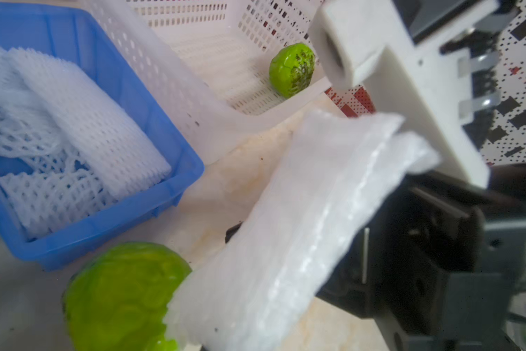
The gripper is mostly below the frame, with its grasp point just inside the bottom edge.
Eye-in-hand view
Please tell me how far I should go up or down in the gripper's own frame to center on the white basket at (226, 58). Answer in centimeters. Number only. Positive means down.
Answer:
-12
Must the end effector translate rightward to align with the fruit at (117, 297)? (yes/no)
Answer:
No
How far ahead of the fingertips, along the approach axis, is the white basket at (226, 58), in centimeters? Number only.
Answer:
39
